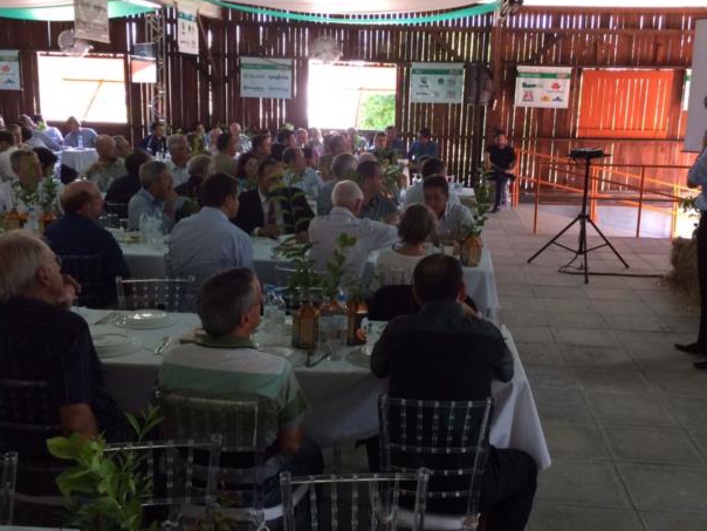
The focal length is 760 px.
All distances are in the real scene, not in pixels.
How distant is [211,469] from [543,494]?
206 centimetres

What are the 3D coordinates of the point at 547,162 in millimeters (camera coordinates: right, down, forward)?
(3884, -2065, 15149)

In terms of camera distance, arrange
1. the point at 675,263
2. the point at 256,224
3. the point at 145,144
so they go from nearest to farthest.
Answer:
the point at 256,224 < the point at 675,263 < the point at 145,144

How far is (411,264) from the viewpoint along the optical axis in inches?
166

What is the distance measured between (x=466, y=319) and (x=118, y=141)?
7376 millimetres

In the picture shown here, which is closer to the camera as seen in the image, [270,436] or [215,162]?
[270,436]

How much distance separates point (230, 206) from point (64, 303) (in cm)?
161

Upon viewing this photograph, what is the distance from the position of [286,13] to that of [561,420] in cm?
1066

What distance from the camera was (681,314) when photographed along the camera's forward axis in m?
6.81

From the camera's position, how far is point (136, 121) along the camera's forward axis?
16.4 meters

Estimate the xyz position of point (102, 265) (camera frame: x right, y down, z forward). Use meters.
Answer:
(-1.49, 0.00, 4.60)

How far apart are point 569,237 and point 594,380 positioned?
5.40 metres

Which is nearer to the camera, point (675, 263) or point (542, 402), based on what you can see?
point (542, 402)

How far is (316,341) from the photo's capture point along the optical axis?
11.2 feet

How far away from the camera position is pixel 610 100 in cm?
1476

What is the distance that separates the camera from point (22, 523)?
304 cm

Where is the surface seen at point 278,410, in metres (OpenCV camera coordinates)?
(-0.26, 0.50, 2.66)

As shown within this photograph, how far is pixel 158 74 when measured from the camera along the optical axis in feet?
51.2

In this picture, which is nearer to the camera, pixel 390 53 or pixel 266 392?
pixel 266 392

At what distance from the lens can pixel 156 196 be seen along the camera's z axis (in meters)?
6.06

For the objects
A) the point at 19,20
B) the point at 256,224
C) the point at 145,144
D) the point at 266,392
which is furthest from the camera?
the point at 19,20

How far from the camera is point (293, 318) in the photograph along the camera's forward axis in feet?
11.5

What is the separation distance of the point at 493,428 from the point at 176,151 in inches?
249
